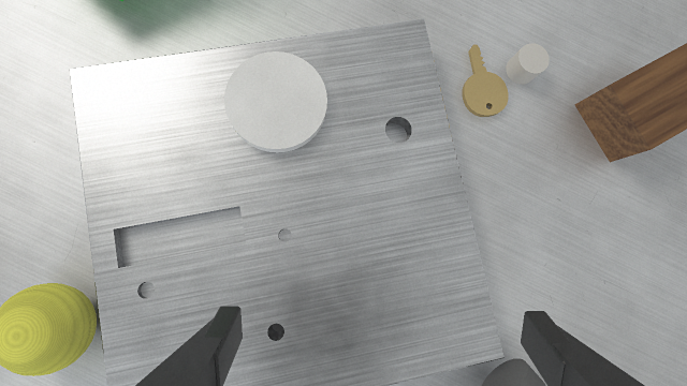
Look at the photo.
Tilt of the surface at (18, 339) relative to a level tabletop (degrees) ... 6
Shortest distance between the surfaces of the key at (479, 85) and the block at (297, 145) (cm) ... 2
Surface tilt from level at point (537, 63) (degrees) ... 0
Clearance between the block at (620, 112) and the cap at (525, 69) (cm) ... 3
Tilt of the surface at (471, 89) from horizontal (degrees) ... 0
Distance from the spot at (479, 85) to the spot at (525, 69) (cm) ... 3
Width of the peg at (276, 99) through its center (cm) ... 5
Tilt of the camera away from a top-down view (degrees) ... 10
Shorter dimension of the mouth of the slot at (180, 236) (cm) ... 2
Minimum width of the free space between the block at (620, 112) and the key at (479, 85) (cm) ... 5
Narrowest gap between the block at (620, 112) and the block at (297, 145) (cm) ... 9
